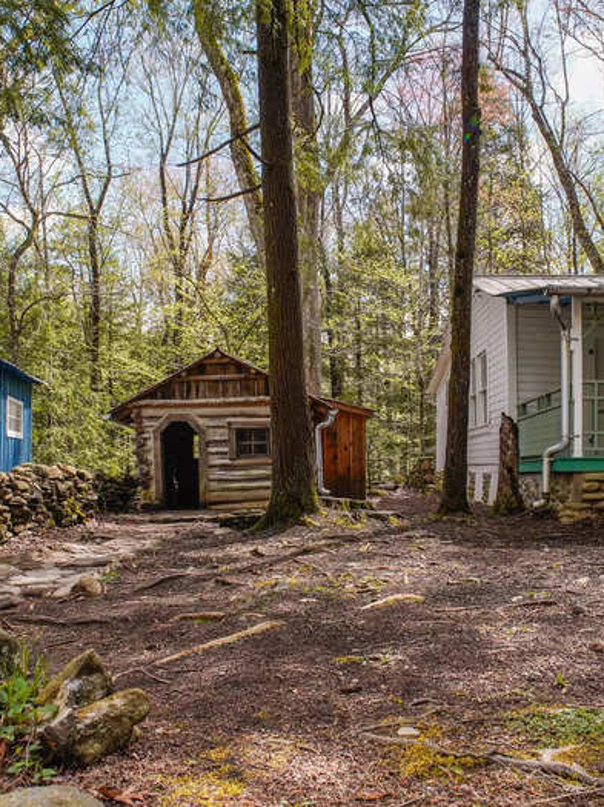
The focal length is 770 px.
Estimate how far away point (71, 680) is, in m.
3.67
